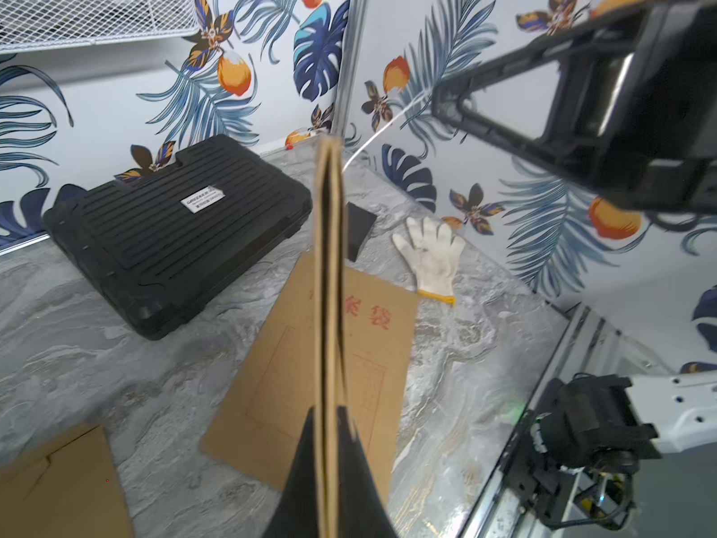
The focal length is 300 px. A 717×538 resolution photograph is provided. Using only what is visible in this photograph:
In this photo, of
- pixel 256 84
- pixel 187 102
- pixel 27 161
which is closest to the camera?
pixel 27 161

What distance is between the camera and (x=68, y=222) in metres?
0.42

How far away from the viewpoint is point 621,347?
2.034ft

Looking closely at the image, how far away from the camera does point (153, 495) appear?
329 mm

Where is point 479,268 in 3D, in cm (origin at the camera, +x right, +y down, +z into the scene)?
(25.5, -0.4, 67.0)

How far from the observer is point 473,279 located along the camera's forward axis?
64.6 cm

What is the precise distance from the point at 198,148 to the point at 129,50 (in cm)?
18.2

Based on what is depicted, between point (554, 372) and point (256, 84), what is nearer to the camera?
point (554, 372)

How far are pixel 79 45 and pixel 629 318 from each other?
0.92 meters

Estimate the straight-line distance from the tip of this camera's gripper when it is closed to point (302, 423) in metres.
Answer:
0.35

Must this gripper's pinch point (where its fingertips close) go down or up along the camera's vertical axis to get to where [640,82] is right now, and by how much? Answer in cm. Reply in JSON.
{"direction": "up", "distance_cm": 11.7}

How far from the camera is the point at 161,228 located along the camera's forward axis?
0.45m

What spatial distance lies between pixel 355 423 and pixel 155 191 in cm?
47.9

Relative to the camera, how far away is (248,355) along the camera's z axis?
1.449 ft

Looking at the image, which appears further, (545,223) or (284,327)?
(545,223)

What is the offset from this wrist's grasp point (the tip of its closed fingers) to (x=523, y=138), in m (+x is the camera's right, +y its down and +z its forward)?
(0.090, -0.107, 0.059)

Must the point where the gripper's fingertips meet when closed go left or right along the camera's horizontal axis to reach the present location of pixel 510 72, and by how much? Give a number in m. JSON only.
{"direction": "right", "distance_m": 0.083}

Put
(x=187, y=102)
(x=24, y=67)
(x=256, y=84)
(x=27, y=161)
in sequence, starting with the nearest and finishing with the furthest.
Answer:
(x=24, y=67)
(x=27, y=161)
(x=187, y=102)
(x=256, y=84)

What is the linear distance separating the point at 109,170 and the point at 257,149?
33.2 cm

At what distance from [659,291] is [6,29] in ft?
3.05

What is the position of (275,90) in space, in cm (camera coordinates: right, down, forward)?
(-19.7, -39.3, 67.5)

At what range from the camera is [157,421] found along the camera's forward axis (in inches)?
14.48

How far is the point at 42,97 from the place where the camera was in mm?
382

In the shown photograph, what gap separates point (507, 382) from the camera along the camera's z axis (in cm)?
52.3

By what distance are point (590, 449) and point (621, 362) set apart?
0.31 meters

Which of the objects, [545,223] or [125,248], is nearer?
[125,248]

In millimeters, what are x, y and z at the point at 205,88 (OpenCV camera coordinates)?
(-302, -333, 554)
